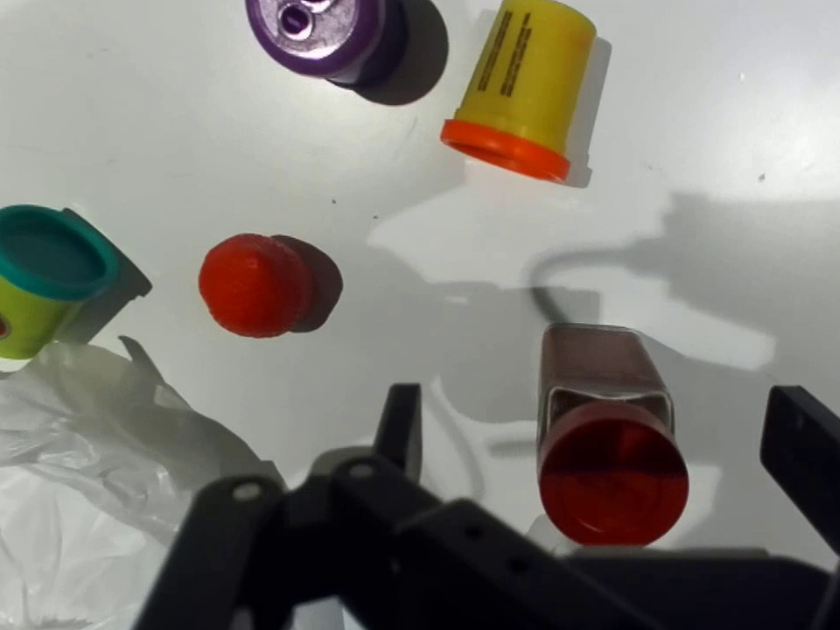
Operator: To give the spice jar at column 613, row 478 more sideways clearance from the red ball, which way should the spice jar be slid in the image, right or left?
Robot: right
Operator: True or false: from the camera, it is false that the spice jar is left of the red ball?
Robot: true
